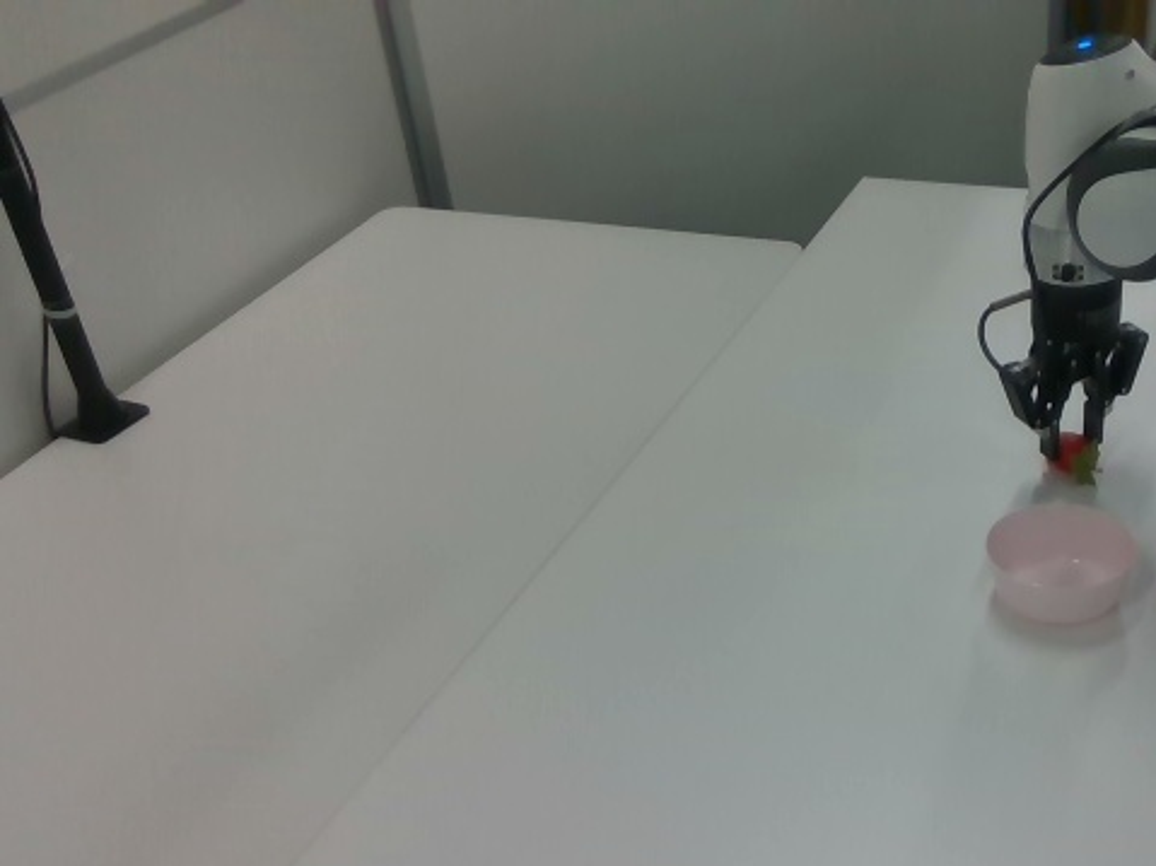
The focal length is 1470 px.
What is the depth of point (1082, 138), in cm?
110.4
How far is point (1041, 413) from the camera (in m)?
1.274
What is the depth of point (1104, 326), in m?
1.211
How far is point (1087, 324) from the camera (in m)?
1.205
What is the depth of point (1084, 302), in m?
1.194
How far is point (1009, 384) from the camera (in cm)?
125.2
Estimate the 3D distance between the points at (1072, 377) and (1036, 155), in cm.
20.3
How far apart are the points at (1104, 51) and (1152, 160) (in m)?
0.129
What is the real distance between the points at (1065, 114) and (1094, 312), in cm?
17.0
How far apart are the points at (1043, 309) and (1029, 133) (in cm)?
14.8
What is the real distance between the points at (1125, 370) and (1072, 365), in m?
0.069
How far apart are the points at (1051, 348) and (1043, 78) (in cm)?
22.7
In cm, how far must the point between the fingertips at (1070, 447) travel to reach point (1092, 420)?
3.0
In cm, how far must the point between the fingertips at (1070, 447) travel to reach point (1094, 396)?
5.1
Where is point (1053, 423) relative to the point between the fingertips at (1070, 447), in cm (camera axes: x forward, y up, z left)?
-4.4, 1.7, 2.4
